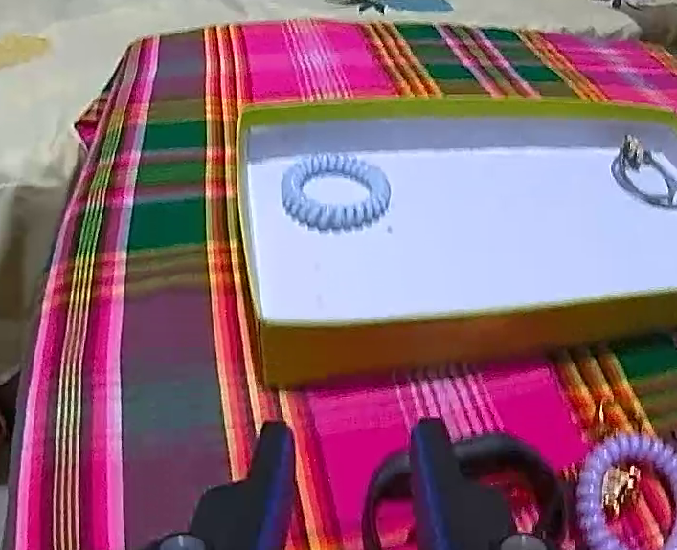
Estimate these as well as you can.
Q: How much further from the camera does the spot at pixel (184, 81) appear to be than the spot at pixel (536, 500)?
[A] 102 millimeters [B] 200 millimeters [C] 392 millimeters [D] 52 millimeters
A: B
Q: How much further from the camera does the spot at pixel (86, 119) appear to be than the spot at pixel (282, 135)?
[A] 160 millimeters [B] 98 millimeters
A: A
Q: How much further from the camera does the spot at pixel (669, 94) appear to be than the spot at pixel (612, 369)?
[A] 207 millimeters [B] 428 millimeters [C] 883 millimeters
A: A
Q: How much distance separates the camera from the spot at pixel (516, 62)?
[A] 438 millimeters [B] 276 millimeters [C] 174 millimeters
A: A
